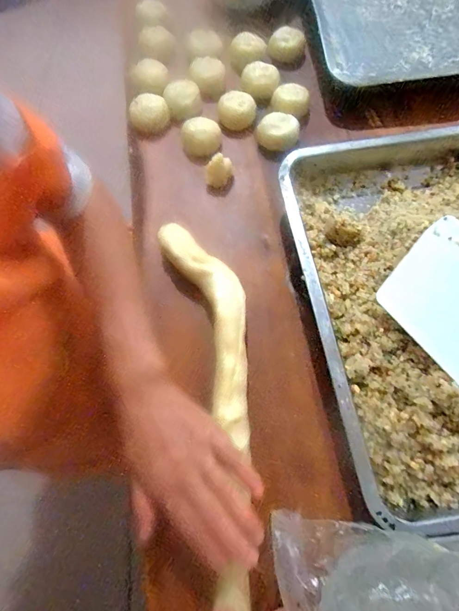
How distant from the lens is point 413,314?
29.1 cm

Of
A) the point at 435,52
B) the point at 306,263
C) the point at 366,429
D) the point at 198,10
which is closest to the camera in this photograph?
the point at 366,429

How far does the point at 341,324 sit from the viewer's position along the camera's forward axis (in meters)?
0.332

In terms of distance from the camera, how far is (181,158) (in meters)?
0.453

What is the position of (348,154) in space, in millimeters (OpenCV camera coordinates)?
(141, -179, 394)

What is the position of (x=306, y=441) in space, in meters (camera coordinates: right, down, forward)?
(0.074, 0.131, 0.321)

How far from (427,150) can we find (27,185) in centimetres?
43.4

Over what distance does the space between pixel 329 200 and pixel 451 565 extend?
36.1 cm

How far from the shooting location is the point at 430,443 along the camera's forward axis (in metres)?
0.272

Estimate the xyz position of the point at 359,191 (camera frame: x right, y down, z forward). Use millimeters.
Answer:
(161, -142, 414)

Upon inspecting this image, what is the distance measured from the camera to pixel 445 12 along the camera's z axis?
1.770 feet

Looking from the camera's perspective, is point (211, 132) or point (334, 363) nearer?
point (334, 363)

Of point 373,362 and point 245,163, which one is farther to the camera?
point 245,163

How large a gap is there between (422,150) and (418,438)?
33.6cm

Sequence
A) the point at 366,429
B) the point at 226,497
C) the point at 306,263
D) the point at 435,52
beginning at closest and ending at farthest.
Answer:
the point at 226,497 → the point at 366,429 → the point at 306,263 → the point at 435,52

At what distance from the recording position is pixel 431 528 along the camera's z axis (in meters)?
0.253

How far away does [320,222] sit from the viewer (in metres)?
0.385

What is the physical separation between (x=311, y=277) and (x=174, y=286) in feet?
0.508

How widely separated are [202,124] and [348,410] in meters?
0.394

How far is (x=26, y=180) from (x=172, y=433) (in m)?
0.218

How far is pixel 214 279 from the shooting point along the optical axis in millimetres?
353

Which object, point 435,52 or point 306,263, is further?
point 435,52

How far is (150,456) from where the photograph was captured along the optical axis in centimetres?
25.9
